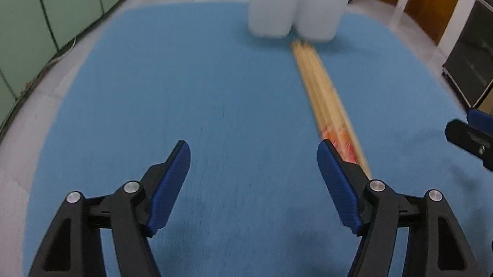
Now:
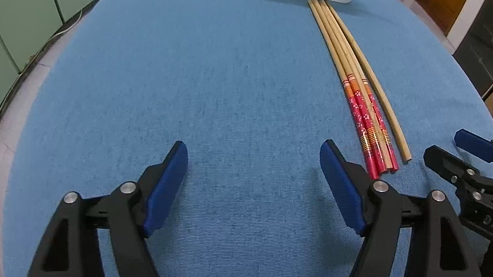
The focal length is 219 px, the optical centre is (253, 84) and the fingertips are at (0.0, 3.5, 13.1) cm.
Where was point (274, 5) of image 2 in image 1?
[258, 53]
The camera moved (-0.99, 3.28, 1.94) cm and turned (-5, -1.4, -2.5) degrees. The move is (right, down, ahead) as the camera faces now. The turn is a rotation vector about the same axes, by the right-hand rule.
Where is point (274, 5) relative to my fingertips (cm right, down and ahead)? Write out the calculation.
Same point in image 1: (258, 53)
Lens distortion: too large to triangulate
Depth by eye: about 25.8 cm
Right of the camera: about 2.6 cm
Down from the camera: about -9.8 cm
From the fingertips = (right, down, depth) - fingertips = (2.6, -9.8, 25.8) - (0.0, 3.5, 13.1) = (2.6, -13.3, 12.7) cm
Between the fingers? no
